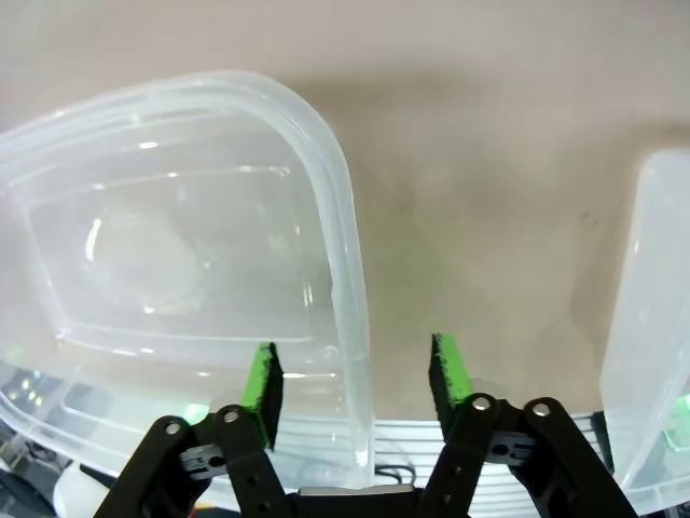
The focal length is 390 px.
Depth estimate for pixel (x=253, y=137), please.
18.5 centimeters
What's the range from the camera to pixel (x=536, y=339)?
21.5 centimeters
What is the direct line distance between pixel (x=253, y=137) and pixel (x=544, y=298)?
17.9 centimeters
Give the depth of pixel (x=271, y=292) relative to the camera.
22.7 centimeters
Looking at this photo, what's the depth of pixel (x=544, y=298)?
20.1 centimeters
Which one is farther, camera-wise: pixel (x=226, y=126) or pixel (x=162, y=210)?
pixel (x=162, y=210)
distance from camera to pixel (x=266, y=210)?
20.3 centimeters
